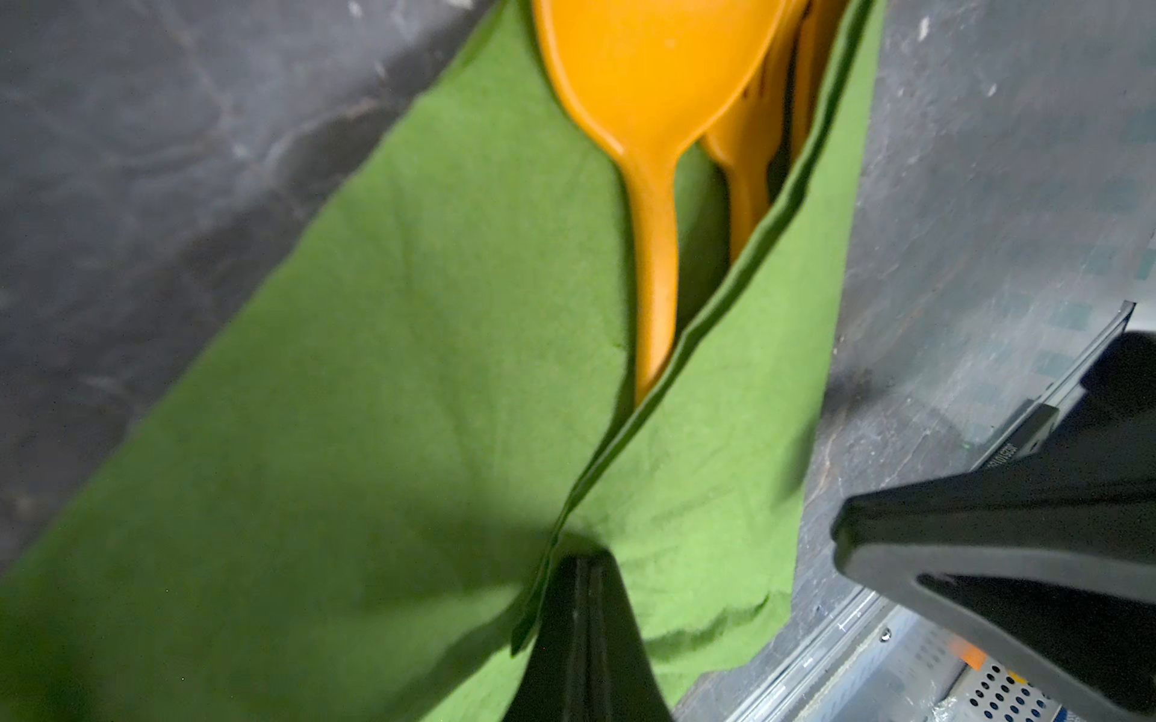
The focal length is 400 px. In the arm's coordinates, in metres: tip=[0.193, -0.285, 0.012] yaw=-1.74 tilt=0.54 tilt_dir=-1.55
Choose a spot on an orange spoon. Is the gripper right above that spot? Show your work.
Orange spoon: pixel (648, 64)
Where the gripper would land: (580, 582)
Error right in the image: about 0.007 m
Error up in the image: about 0.096 m
Image right, in the arm's axes = (cos(yaw), sin(yaw)) = (cos(-1.74), sin(-1.74)) = (-0.168, -0.986)
Image up, in the arm's axes = (-sin(yaw), cos(yaw)) = (0.986, -0.168)
Move = error right * image right + error up * image up = 0.007 * (-0.168, -0.986) + 0.096 * (0.986, -0.168) = (0.093, -0.023) m
Target = tip + move = (0.193, -0.285) + (0.093, -0.023) = (0.286, -0.308) m
Distance to move = sqrt(0.093^2 + (-0.023)^2) = 0.096 m
Lined up (within 0.02 m)? 0.096 >= 0.02, so no
